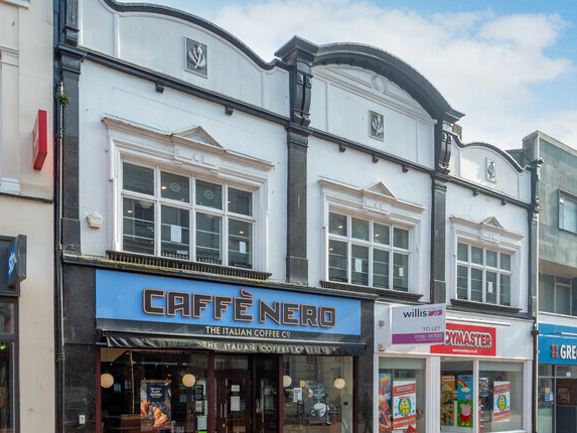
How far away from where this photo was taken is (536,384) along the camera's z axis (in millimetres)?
18915

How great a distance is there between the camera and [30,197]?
31.3 feet

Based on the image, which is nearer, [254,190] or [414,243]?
[254,190]

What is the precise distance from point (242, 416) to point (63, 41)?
7.53 m

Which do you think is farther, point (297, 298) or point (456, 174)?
point (456, 174)

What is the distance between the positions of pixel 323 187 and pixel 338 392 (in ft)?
13.8

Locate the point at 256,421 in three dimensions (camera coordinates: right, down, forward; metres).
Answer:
(-0.62, 3.95, 12.98)

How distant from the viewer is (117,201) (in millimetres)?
10701

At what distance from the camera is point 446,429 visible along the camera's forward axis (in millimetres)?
17445

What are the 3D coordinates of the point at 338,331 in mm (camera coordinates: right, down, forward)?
(1009, 2330, 13737)

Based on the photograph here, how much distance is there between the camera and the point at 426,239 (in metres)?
16.4

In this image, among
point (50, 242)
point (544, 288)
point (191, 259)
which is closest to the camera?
point (50, 242)

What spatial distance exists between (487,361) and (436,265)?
325 centimetres

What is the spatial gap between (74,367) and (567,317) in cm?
1594

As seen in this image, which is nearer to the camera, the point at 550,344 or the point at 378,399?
the point at 378,399

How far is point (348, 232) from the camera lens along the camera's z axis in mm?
14668

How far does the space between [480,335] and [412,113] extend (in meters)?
5.61

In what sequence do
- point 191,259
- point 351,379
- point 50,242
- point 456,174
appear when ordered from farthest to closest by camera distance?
point 456,174 > point 351,379 > point 191,259 > point 50,242

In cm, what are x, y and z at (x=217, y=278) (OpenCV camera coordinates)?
(-124, 107, 1164)

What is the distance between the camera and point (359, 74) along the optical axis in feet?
50.1

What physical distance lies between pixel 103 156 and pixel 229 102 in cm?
283

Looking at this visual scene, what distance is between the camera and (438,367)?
52.1 ft

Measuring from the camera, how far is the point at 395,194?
15601 millimetres
